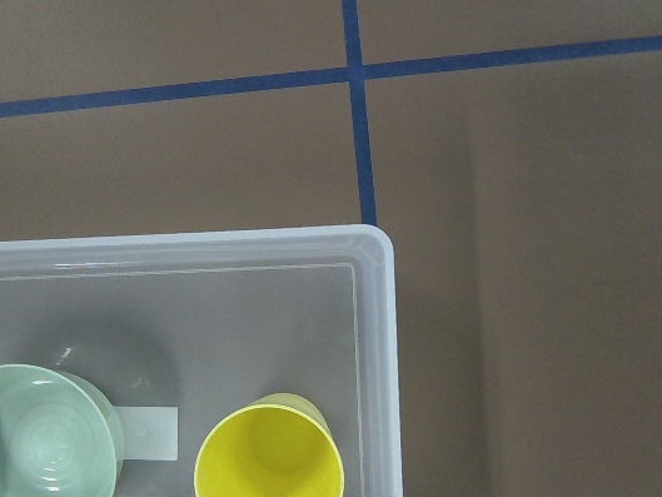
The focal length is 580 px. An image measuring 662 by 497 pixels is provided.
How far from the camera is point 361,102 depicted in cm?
38.9

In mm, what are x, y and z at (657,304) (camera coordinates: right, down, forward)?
(211, 37, 381)

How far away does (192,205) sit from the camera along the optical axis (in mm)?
385

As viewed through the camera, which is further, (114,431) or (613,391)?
(613,391)

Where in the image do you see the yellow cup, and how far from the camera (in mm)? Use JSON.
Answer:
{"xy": [268, 478], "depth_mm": 357}

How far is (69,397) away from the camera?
0.371 meters

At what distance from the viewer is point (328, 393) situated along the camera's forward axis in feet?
1.233

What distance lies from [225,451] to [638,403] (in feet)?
0.864

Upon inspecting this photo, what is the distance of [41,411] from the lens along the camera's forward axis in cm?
37.0

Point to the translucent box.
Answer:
(374, 339)

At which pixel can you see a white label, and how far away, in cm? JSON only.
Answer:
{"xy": [147, 432], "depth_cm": 37.5}

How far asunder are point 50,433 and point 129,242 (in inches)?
6.74

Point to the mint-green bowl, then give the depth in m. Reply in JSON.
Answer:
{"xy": [19, 463], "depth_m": 0.366}

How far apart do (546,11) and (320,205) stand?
19.5 centimetres

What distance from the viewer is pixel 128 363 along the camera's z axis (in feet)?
1.240

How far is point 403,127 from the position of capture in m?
0.388

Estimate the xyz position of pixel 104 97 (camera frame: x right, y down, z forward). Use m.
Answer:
(-0.152, -0.101, 0.389)

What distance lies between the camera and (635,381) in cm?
37.8

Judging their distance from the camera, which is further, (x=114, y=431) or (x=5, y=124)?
(x=5, y=124)

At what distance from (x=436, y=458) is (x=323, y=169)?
0.663ft
